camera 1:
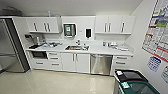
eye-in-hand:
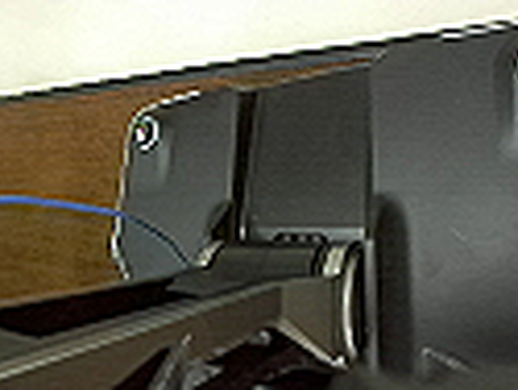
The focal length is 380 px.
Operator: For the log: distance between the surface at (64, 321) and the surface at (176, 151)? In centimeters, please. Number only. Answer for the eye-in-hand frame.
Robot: 40.3
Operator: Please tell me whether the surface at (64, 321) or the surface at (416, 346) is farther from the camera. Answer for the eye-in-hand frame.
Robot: surface at (416, 346)
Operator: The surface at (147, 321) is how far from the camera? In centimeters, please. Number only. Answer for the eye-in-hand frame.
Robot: 17.1
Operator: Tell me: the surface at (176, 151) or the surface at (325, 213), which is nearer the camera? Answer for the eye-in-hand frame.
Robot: surface at (325, 213)
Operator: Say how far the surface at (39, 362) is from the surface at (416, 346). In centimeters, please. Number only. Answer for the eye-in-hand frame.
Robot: 35.7
